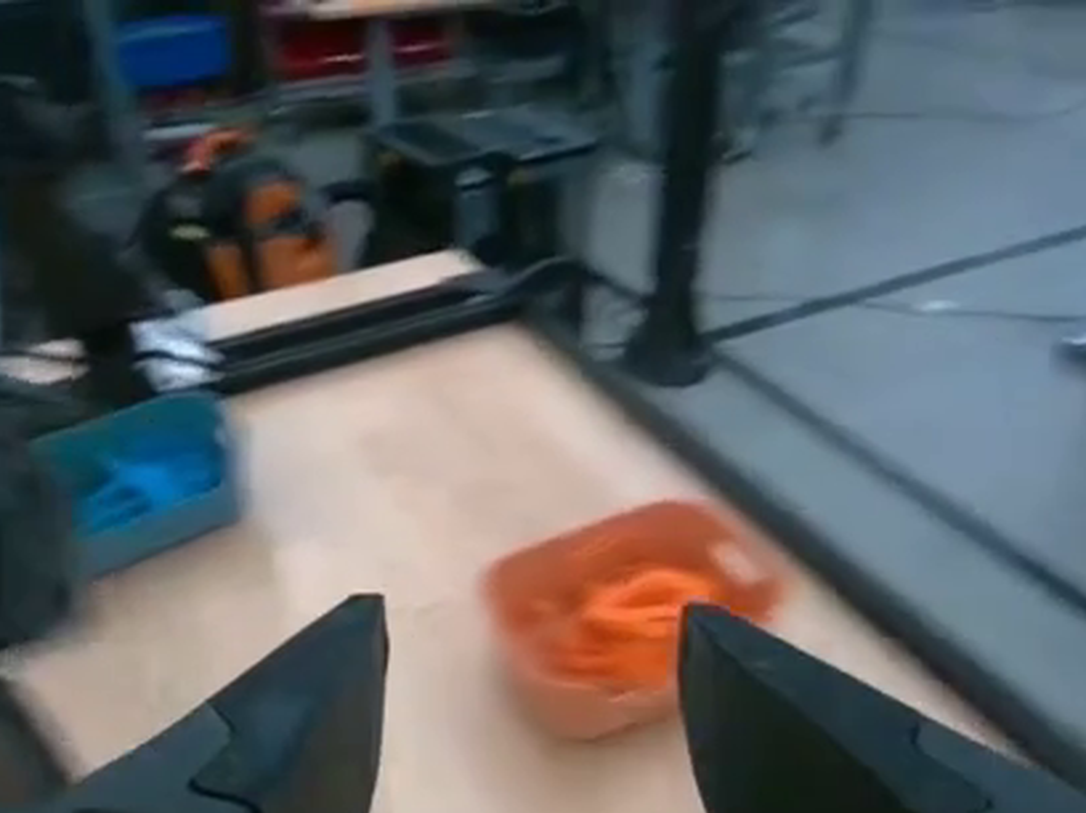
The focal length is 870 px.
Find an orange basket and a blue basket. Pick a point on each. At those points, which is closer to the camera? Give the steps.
Orange basket: pixel (588, 596), depth ≈ 49.9 cm
Blue basket: pixel (144, 463), depth ≈ 61.9 cm
Compare the depths: 49.9 < 61.9
Closer to the camera: orange basket
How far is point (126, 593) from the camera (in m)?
0.563
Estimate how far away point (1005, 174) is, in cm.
330.7
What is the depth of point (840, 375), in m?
2.310
